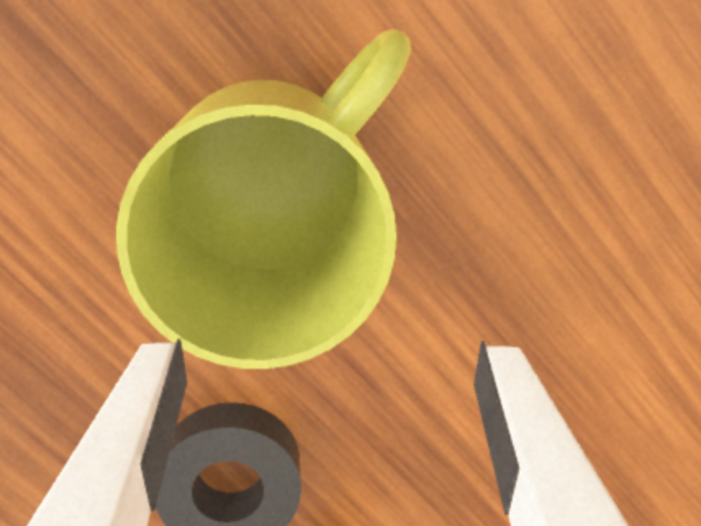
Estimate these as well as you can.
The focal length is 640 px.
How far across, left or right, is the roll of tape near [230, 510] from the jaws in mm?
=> Estimate: 46 mm to the left.
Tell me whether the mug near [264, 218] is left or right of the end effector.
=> Looks like left.
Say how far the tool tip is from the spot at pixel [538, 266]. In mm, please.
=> About 201 mm straight-line.
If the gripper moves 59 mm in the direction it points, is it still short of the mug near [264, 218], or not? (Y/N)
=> Y.
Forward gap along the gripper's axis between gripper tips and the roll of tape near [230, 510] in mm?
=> It's 97 mm.
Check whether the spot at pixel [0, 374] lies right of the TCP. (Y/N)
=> N.
